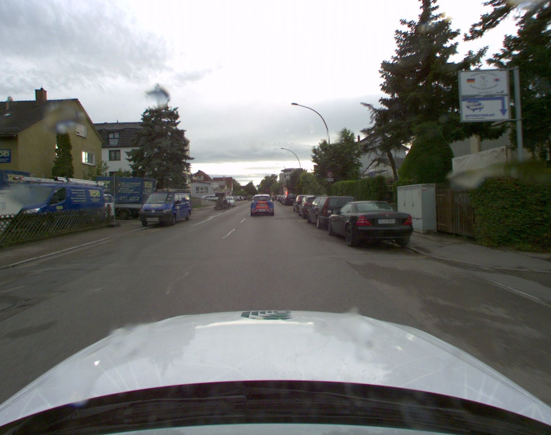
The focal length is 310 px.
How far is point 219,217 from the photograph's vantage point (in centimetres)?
2166

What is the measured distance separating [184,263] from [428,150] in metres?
10.7

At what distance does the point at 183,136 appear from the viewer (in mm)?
31034

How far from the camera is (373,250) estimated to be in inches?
317

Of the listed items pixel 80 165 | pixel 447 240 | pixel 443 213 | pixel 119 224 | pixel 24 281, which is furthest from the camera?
pixel 80 165

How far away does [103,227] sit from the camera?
630 inches

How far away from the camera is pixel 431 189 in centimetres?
1082

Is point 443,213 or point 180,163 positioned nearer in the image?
point 443,213

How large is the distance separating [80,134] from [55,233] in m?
20.9

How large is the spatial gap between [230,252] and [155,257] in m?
1.94

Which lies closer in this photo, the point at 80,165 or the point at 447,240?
the point at 447,240

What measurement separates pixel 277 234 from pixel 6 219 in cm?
945

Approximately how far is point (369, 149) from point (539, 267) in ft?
51.3

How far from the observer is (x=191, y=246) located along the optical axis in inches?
364

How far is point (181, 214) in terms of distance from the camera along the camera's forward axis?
1920cm

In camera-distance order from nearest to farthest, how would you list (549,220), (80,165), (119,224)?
1. (549,220)
2. (119,224)
3. (80,165)

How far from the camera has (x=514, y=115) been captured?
906 cm

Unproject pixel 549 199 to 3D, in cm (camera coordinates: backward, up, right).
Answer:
(-724, 42, 624)

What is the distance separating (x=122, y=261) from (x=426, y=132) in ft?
40.6

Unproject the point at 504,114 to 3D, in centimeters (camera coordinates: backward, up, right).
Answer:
(-803, 265, 593)

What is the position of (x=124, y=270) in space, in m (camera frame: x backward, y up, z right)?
(-6.47, -1.10, -3.25)

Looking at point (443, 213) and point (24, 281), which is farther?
point (443, 213)

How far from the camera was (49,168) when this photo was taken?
2434 cm
